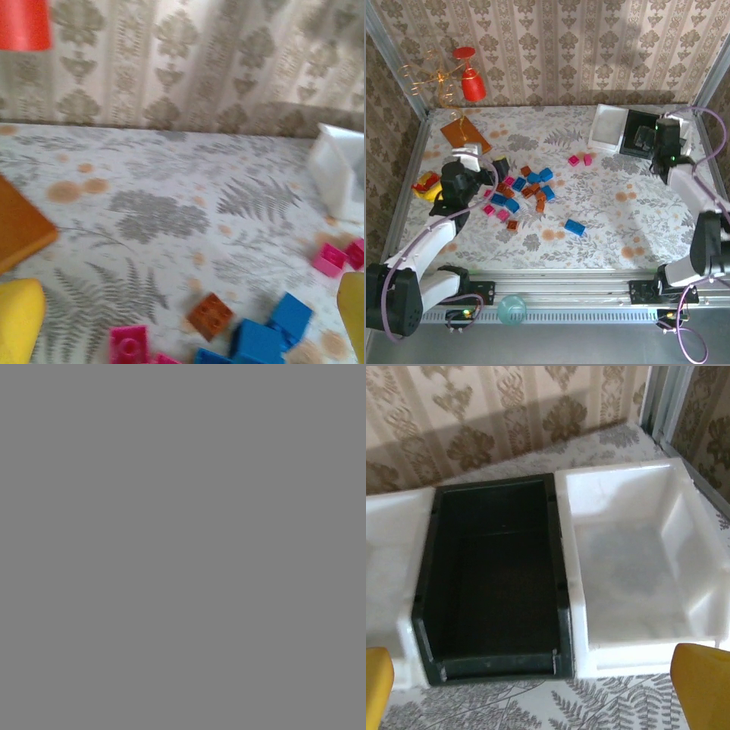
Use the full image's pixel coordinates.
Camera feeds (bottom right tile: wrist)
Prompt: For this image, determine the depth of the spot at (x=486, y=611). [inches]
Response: about 11.7 inches

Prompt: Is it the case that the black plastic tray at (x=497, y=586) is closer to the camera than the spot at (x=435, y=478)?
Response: yes

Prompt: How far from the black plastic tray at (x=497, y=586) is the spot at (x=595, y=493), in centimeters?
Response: about 14.1 centimeters

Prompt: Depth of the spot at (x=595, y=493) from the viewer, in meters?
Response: about 0.307 meters

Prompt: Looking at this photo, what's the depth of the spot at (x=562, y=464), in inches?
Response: about 16.2 inches

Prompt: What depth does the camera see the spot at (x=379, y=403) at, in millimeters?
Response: about 322 millimeters

